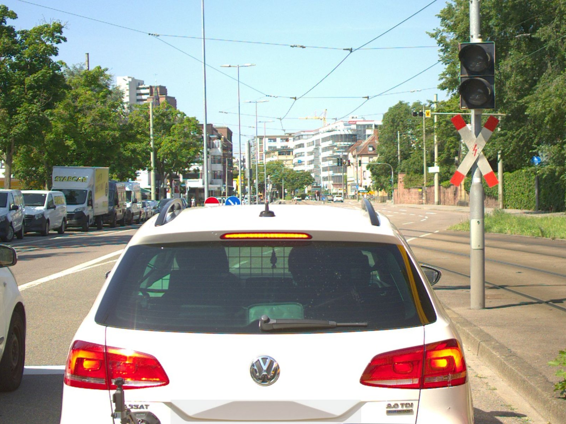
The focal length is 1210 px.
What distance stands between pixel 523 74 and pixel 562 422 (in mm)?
52365

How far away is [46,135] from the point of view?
182 feet

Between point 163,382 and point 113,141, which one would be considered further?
point 113,141

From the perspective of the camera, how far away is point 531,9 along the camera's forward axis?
181 ft

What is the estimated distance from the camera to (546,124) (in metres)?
60.6

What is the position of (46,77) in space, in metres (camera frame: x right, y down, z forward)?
(-10.78, -6.09, 55.48)

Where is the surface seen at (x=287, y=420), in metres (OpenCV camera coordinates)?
(0.02, 0.76, 4.43)

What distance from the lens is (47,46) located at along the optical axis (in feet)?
181

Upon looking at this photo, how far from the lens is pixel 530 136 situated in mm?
59265

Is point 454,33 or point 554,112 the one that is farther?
point 454,33

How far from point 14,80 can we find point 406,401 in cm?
5241

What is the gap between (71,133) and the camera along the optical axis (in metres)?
65.3

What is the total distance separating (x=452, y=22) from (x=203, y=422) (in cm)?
5634

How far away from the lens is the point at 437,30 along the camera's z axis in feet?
207

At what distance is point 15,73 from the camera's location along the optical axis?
5469 cm

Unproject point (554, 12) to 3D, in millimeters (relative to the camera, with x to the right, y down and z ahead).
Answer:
(13615, -9975, 60681)

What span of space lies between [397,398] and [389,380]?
115mm

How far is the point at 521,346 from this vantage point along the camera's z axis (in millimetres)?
10510

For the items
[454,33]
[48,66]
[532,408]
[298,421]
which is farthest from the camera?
[454,33]

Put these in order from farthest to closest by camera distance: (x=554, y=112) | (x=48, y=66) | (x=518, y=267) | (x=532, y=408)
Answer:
(x=48, y=66) → (x=554, y=112) → (x=518, y=267) → (x=532, y=408)

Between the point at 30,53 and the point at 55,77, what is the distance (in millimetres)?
3186

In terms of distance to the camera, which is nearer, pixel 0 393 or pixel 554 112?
pixel 0 393

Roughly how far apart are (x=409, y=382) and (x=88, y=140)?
201 ft
